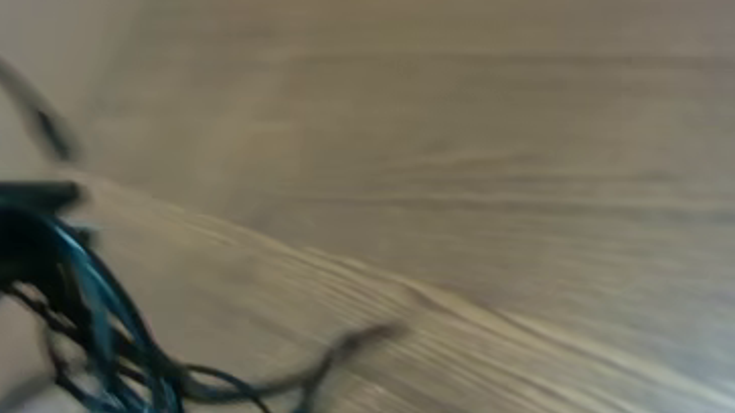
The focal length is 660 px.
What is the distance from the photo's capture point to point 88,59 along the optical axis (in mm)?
999

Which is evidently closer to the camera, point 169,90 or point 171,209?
point 171,209

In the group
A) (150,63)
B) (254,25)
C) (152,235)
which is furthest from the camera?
(150,63)

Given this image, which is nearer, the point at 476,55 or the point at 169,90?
the point at 476,55

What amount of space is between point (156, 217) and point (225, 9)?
319mm

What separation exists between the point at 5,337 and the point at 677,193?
80.1 centimetres

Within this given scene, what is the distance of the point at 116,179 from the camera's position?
854 mm

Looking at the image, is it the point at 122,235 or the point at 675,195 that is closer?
the point at 675,195

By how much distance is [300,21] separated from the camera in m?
0.776

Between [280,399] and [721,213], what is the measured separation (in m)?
0.343

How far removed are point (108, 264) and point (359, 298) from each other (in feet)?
1.258

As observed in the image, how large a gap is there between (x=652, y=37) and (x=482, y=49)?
145 millimetres

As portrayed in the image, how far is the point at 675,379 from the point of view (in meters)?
0.358

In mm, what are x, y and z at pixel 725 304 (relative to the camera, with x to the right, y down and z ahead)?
(201, 55, 362)

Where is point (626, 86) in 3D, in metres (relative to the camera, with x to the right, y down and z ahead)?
(0.185, -0.085, 0.472)

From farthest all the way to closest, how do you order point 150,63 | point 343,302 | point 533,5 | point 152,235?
point 150,63 → point 152,235 → point 533,5 → point 343,302

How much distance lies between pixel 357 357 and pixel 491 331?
0.110 m

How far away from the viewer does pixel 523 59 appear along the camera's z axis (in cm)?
54.4

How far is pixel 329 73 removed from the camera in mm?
691

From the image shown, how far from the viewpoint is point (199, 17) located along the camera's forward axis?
0.945 meters

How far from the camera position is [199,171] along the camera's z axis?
2.449 feet

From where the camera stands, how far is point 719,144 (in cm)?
41.1

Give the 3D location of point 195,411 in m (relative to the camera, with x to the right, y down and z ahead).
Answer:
(-0.150, 0.180, 0.563)
